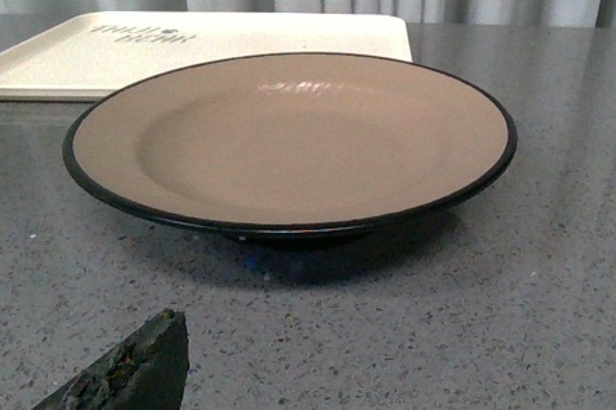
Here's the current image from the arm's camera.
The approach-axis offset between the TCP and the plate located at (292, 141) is 22.3 centimetres.
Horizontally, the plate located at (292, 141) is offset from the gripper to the left.
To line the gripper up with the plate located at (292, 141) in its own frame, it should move 4.5 centimetres left and 6.2 centimetres down.
